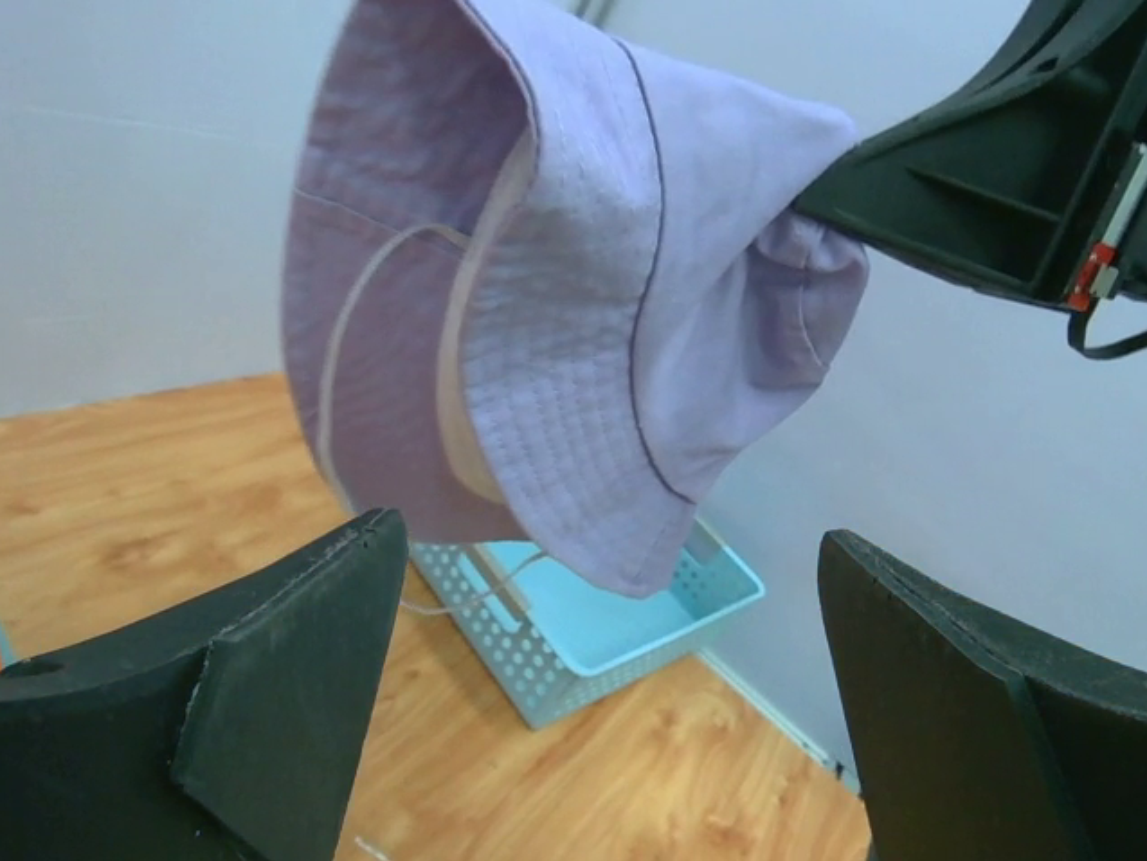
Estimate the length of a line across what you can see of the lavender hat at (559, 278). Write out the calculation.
Actual span ≈ 15.3 cm
Endpoints: (463, 541), (643, 49)
Apparent span = √((643 − 463)² + (541 − 49)²) = 524 px
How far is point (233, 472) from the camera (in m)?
0.631
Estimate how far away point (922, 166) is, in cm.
23.5
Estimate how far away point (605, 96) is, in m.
0.174
